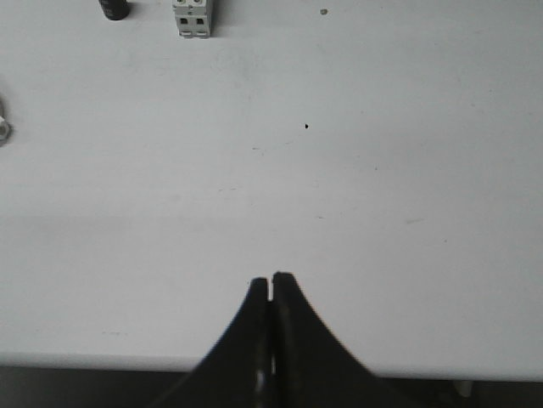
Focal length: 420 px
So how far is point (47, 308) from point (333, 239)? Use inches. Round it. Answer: 10 in
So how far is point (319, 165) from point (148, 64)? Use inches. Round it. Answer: 9 in
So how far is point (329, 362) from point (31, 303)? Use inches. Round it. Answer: 13 in
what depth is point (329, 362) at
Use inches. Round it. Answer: 3 in
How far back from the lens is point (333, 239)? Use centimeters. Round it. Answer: 37 cm
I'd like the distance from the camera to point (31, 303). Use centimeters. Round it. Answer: 34 cm
